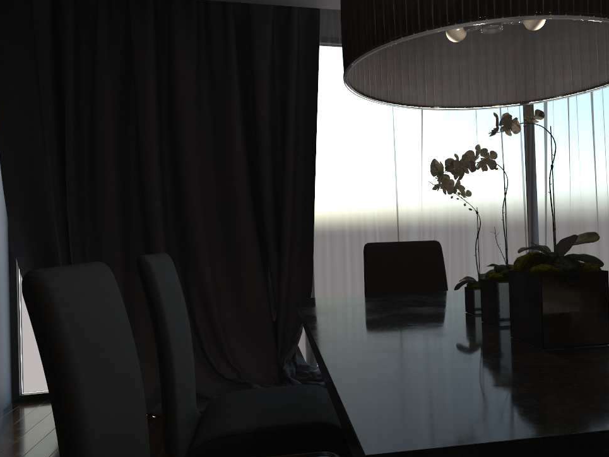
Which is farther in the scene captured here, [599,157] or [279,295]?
[599,157]

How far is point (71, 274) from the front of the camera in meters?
0.96

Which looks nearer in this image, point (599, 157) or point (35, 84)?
point (35, 84)

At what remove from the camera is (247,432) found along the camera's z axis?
1517 mm

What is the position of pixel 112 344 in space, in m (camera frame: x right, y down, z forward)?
(-0.34, 0.21, 1.03)

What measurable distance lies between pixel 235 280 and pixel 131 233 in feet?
2.38

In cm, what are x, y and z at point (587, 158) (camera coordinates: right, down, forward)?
(238, -60, 446)

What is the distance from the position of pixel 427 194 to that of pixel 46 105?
2.65 meters

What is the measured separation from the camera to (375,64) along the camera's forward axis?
4.45ft

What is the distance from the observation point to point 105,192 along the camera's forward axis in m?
3.59

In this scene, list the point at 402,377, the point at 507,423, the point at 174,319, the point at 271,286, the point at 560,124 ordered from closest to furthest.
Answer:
1. the point at 507,423
2. the point at 402,377
3. the point at 174,319
4. the point at 271,286
5. the point at 560,124

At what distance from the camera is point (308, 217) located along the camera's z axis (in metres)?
3.93

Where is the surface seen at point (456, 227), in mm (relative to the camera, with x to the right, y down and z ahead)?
(1193, -7, 4262)

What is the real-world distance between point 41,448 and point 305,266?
184 centimetres

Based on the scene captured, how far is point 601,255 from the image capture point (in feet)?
14.8

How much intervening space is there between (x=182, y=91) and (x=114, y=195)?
0.80 meters

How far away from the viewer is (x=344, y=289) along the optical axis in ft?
13.3

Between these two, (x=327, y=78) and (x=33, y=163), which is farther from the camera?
(x=327, y=78)

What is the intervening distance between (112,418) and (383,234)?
3.36 metres

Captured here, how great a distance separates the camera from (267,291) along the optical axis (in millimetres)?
3914

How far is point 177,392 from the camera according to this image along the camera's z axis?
1549mm

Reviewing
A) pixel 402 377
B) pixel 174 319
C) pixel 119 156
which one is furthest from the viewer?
pixel 119 156

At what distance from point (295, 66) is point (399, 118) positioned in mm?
900
